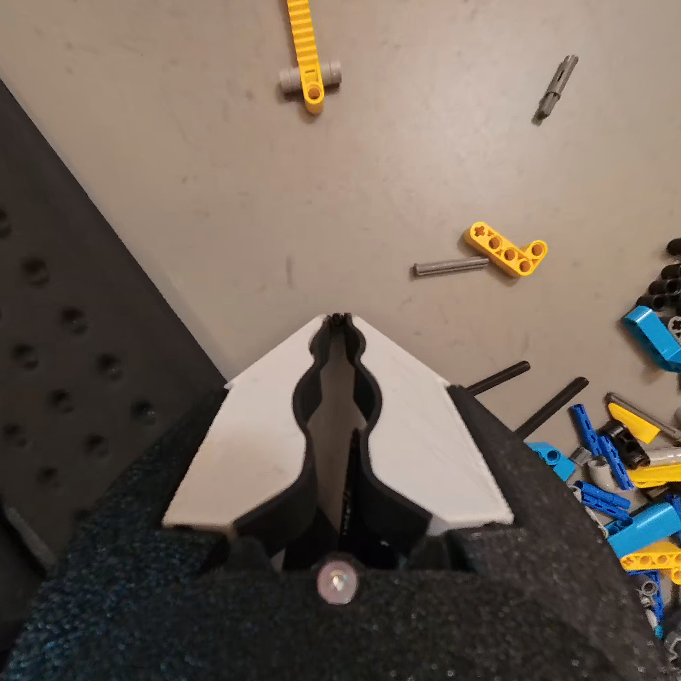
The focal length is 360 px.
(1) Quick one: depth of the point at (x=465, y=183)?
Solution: 153 mm
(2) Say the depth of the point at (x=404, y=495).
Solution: 66 mm
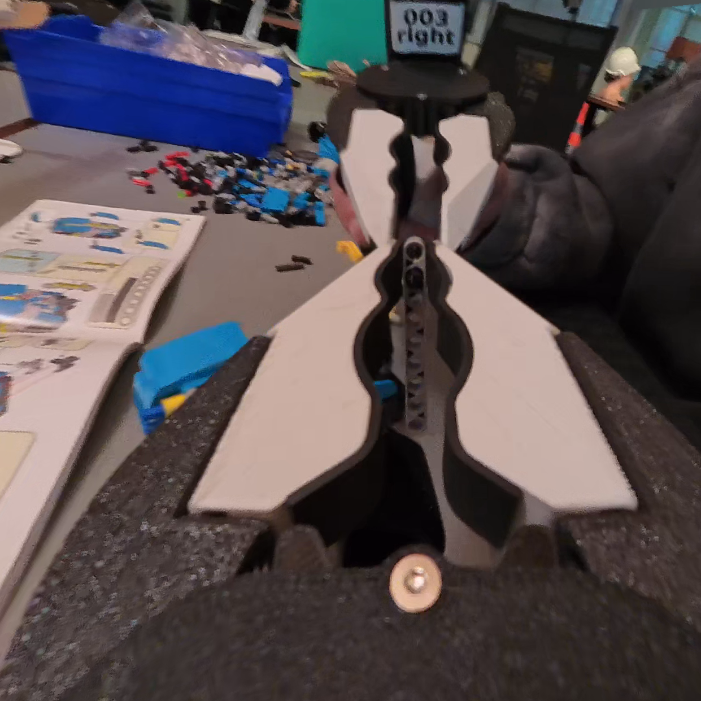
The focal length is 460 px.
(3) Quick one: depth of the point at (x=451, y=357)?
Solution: 107 mm
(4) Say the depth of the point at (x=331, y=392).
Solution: 84 mm
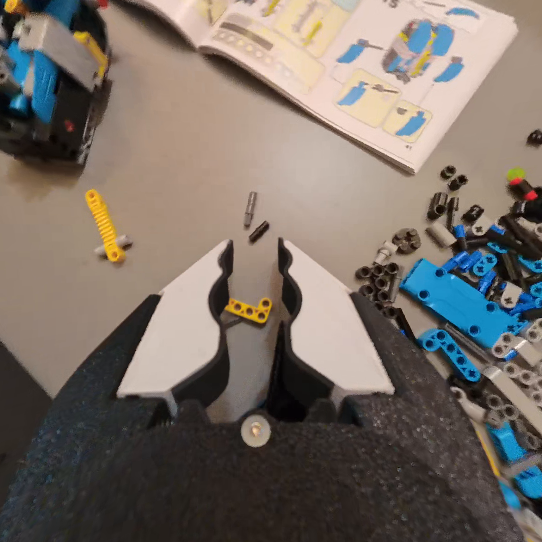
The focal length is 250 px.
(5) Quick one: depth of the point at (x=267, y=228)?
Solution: 171 mm
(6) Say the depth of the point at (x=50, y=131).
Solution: 156 mm
